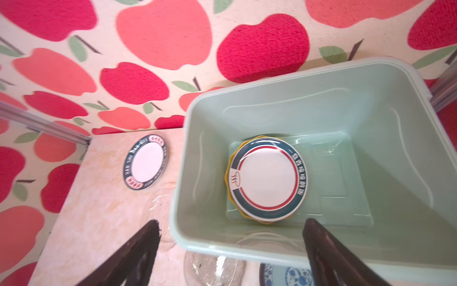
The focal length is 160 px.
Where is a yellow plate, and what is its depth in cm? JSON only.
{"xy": [226, 176], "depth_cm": 42.2}
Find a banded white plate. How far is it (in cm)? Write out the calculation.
Location: (268, 179)
Edges: (227, 189), (305, 169)
Apparent size = √((305 - 227)² + (189 - 169)²) = 81 px
True size ≈ 18.9 cm
Distance = focal length × true size / apparent size = 160 × 18.9 / 81 = 37.3 cm
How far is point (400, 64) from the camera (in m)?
0.226
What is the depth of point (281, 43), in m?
0.303
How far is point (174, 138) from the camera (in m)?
0.569
